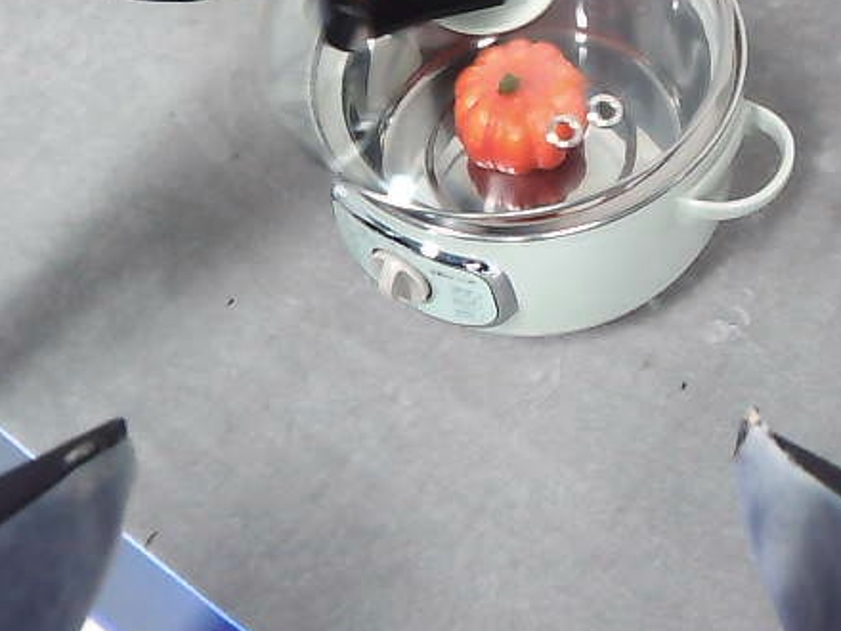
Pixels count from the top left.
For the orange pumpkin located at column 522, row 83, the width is 7.4 centimeters.
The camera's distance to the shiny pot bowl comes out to 42.2 centimeters.
